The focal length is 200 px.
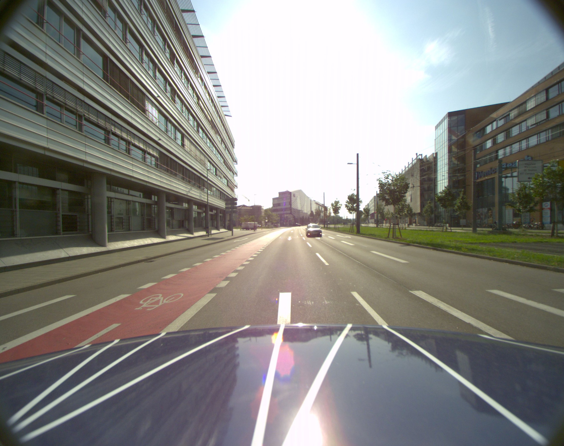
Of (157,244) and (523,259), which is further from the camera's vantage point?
(157,244)

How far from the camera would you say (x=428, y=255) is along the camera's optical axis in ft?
29.7

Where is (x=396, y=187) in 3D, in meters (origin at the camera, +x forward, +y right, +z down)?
(15.82, 9.02, -2.97)

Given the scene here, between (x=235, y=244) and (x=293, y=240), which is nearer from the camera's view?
(x=235, y=244)

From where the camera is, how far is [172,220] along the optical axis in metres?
19.5

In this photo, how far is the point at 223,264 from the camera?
29.1ft

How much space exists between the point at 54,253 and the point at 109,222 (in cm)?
398

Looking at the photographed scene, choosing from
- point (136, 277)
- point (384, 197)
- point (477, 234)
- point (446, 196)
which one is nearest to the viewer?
point (136, 277)

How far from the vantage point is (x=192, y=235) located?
22.4 metres

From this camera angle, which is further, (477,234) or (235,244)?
(477,234)

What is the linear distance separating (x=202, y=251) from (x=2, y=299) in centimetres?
890

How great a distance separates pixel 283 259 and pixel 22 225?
419 inches

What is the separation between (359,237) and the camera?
66.1ft

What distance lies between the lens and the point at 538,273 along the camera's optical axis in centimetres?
559

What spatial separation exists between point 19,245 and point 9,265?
3.80 ft

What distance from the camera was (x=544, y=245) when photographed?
502 inches

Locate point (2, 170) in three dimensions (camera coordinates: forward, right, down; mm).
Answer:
(7364, -10442, -2022)

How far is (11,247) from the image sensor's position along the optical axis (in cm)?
730

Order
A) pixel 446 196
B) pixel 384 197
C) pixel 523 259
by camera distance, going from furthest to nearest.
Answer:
1. pixel 446 196
2. pixel 384 197
3. pixel 523 259

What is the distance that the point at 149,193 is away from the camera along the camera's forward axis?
16.0 meters

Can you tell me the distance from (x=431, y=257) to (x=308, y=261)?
5.43 metres

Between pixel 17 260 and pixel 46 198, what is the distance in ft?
10.7

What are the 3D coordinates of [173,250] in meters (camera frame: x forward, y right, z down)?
(13.34, -7.35, 1.69)
